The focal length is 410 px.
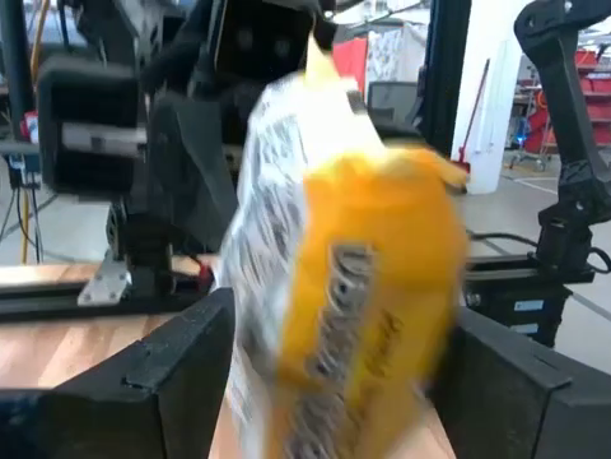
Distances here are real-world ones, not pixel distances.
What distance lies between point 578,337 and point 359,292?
239.5 cm

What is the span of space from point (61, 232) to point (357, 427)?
3306 mm

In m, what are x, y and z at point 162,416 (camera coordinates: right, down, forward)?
(-0.021, 0.028, 0.060)

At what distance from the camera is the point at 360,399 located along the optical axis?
0.08 metres

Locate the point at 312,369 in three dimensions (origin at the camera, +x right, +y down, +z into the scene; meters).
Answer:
(0.001, 0.027, 0.080)

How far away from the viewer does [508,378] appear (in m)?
0.07

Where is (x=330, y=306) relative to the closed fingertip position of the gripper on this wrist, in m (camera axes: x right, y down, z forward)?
(-0.001, -0.006, -0.036)

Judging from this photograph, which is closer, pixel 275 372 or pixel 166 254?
pixel 275 372

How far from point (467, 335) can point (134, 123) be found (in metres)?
0.17

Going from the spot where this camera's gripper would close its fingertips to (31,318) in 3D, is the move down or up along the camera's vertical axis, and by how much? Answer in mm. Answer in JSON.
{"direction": "down", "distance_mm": 87}

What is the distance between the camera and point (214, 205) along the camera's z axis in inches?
5.82

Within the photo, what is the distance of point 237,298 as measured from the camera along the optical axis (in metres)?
0.11

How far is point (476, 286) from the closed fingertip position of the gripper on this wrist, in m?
0.53

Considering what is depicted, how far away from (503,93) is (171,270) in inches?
150.96

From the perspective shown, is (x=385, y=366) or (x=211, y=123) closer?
(x=385, y=366)

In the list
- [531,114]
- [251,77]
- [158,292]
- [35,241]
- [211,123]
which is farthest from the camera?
[531,114]

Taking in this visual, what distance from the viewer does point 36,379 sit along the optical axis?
388 mm

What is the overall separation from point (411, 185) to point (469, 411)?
0.149 ft

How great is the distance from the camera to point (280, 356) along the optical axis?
0.08 m

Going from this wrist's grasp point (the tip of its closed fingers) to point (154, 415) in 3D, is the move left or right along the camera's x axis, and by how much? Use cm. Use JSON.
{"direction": "left", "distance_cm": 2.6}

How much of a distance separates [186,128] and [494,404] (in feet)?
0.48

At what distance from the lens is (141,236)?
1.587 feet

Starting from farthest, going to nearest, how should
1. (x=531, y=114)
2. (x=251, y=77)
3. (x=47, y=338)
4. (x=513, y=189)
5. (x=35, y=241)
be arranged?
(x=531, y=114) > (x=513, y=189) > (x=35, y=241) > (x=47, y=338) > (x=251, y=77)

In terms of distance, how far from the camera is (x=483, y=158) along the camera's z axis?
3.85 metres

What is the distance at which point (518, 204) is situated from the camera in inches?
146.80

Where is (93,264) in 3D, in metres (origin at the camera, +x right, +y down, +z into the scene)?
(-0.325, 0.053, 0.613)

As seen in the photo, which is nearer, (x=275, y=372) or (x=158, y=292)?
(x=275, y=372)
